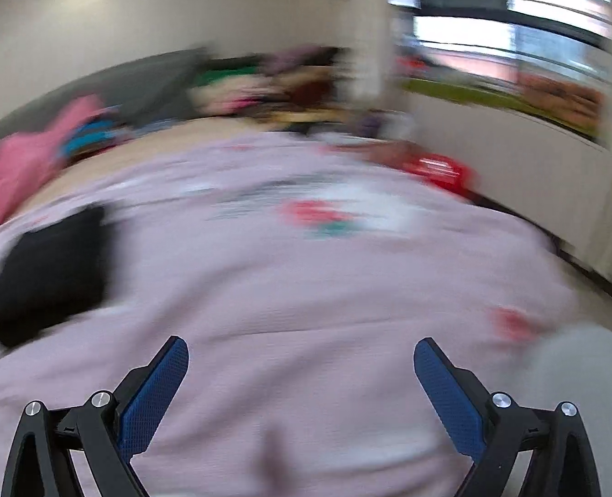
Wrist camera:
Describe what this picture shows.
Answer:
A blurry view past two blue-padded gripper fingers shows a bed with a pale purple sheet, with assorted items around it and a window in the background.
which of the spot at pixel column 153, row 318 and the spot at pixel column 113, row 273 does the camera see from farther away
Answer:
The spot at pixel column 113, row 273.
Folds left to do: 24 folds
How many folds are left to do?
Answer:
24 folds
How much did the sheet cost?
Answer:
The photo can't show what the sheet cost.
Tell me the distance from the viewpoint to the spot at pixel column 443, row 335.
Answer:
Around 176 millimeters.
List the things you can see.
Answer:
Gripper fingers, sheet, black object, pink fabric, red object, pile of items, window
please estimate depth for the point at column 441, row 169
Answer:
Around 1197 millimeters.
